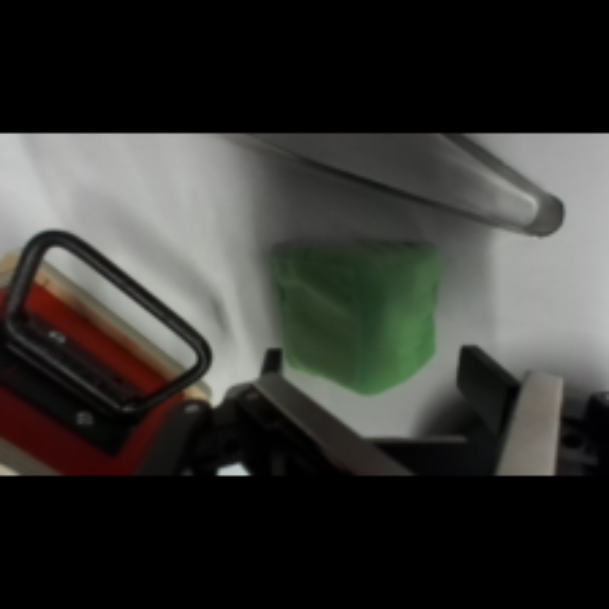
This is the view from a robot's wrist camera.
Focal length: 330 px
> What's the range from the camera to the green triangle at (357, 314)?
About 16.4cm from the camera.
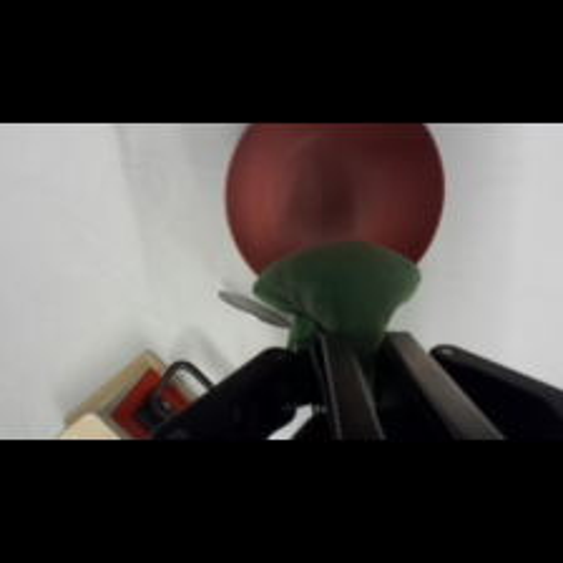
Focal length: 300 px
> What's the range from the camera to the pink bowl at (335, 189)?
About 29.2cm from the camera.
